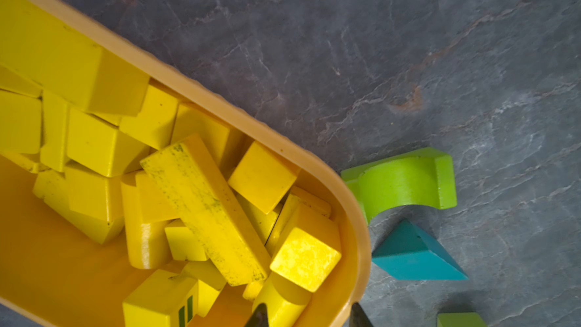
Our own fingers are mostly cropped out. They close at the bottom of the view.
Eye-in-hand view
(1) Determine the vertical component, in the gripper camera image, of the green arch's offset from the gripper's pointing line. Roughly is fine. Tell me briefly.
Solution: Go 33 mm up.
(2) does the gripper's pointing line pass within 32 mm of the teal wedge
Solution: No.
(3) Range to the yellow cylinder? Roughly is fine. Tell me briefly.
Solution: It's roughly 132 mm from the lens.
(4) From the fingertips, how far forward (along the gripper axis) is the green arch? Roughly is fine. Tell me briefly.
Solution: Estimated 62 mm.
(5) Please tell me the depth of the teal wedge as seen from the camera. Roughly is fine. Tell me briefly.
Solution: 130 mm or so.
